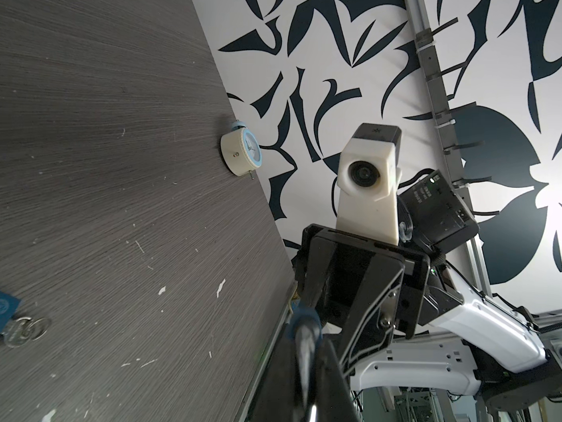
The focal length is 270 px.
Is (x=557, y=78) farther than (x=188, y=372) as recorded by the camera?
Yes

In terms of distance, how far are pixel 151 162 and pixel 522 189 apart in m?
0.746

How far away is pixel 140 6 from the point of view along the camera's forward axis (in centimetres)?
43.9

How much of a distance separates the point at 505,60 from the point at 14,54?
2.519 feet

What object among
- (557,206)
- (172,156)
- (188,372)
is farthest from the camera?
(557,206)

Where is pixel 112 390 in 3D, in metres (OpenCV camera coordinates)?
(-0.155, 0.156, 0.268)

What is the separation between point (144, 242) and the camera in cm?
33.7

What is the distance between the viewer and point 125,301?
30.0 cm

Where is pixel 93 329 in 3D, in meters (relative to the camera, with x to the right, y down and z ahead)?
(-0.172, 0.102, 0.267)

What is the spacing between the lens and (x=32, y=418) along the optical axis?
21.9 centimetres

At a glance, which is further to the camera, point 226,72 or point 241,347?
point 226,72

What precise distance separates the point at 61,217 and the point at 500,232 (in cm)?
80.3

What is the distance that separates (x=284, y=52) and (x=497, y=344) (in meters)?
0.655

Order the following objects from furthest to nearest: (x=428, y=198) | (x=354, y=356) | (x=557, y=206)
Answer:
1. (x=557, y=206)
2. (x=428, y=198)
3. (x=354, y=356)

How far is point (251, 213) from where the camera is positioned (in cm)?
59.6

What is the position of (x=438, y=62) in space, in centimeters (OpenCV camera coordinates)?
(32.7, -28.7, 51.9)

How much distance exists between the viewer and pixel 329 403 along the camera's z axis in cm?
6.5

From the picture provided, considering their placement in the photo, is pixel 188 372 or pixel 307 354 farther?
pixel 188 372

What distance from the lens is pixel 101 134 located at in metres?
0.324

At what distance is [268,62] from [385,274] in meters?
0.617

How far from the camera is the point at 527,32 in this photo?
48.6 centimetres

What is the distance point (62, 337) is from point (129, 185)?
0.159 metres

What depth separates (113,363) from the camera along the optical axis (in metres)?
0.275
